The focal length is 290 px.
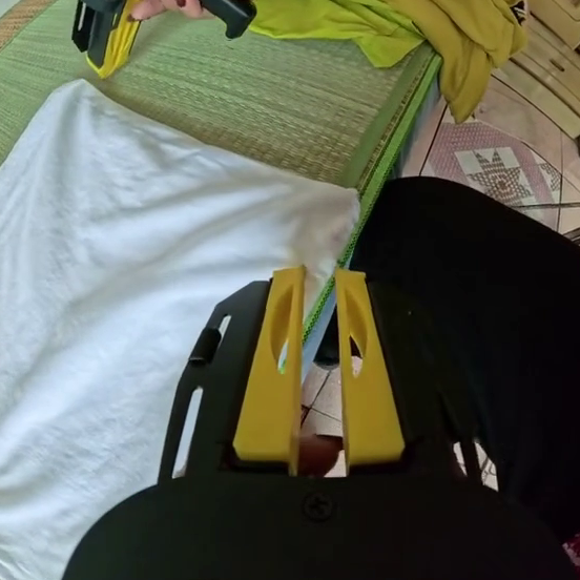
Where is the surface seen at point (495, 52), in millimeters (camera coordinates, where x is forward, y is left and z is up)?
(267, -283, 342)

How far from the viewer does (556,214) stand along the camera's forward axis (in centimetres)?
93.5

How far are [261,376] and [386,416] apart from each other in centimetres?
3.5

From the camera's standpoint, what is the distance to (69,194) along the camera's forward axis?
29.7cm

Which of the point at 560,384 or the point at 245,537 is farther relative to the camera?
the point at 560,384

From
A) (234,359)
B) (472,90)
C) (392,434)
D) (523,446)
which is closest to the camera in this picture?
(392,434)

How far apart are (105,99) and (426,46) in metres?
0.44

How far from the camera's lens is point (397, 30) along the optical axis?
0.897ft

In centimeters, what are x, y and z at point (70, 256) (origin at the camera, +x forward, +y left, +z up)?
(28.0, 24.7, 3.5)

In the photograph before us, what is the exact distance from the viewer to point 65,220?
0.954 ft

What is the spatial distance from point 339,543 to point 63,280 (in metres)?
0.36

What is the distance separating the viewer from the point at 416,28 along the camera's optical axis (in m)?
0.26

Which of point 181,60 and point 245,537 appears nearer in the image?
point 245,537

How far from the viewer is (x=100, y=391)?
24.2cm

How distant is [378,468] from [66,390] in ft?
1.06

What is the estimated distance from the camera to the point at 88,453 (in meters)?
0.23

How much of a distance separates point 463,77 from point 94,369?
1.835 feet

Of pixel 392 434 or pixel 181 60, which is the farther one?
pixel 181 60

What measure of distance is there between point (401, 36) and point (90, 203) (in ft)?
1.41

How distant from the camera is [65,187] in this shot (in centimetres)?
29.9

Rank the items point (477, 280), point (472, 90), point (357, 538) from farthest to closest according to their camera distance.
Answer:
point (472, 90) → point (477, 280) → point (357, 538)

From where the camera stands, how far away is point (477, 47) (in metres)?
0.27

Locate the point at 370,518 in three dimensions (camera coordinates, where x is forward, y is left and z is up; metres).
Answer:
(0.044, -0.014, -0.043)
